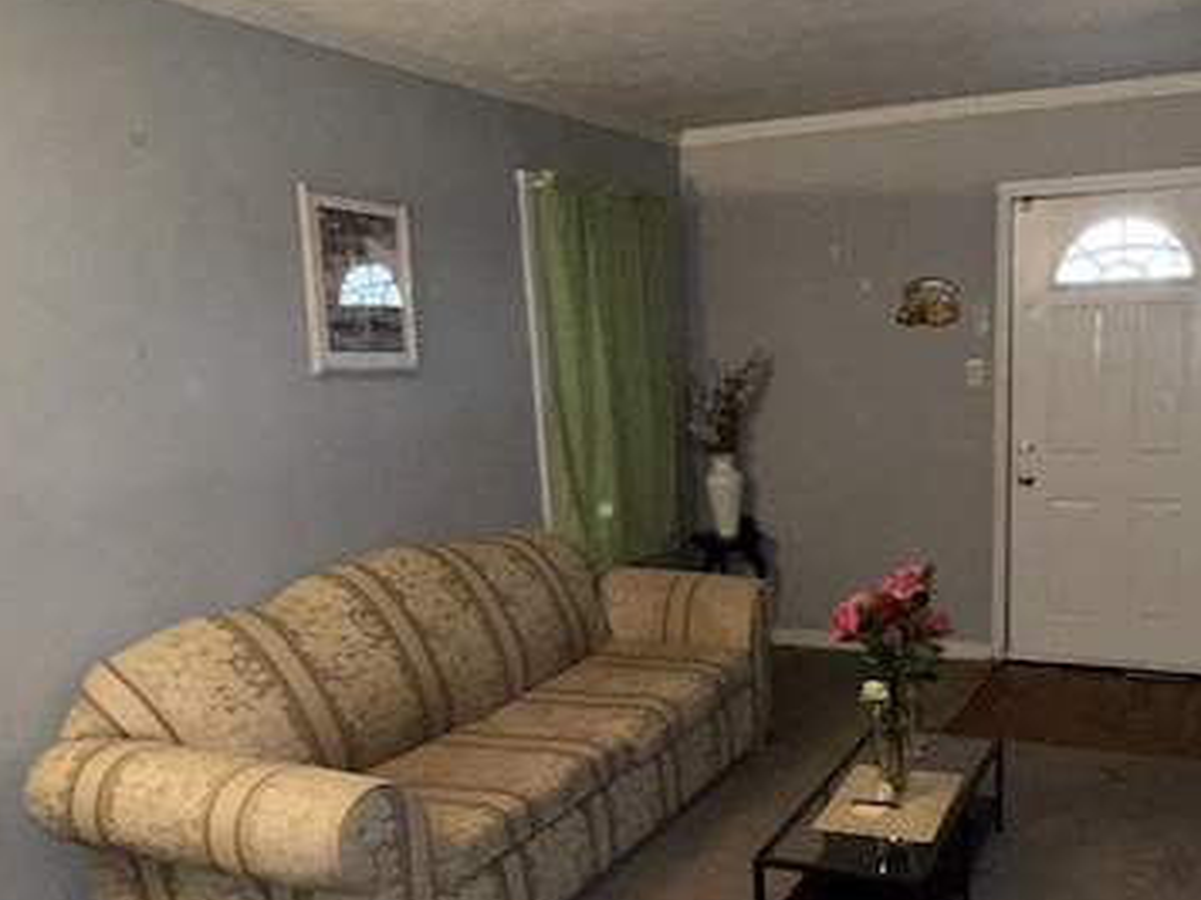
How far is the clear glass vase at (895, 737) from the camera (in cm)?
278.5
